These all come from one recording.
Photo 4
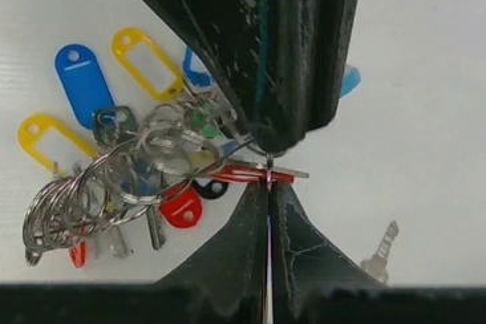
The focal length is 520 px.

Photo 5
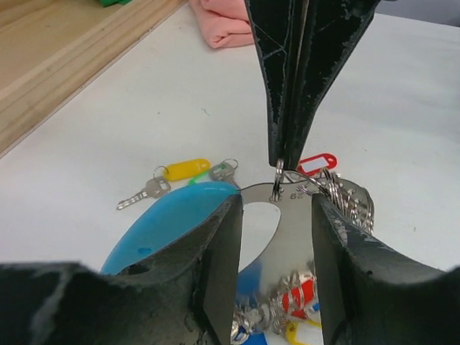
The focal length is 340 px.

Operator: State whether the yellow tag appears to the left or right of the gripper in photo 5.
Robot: Right
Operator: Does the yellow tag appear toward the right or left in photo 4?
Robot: Left
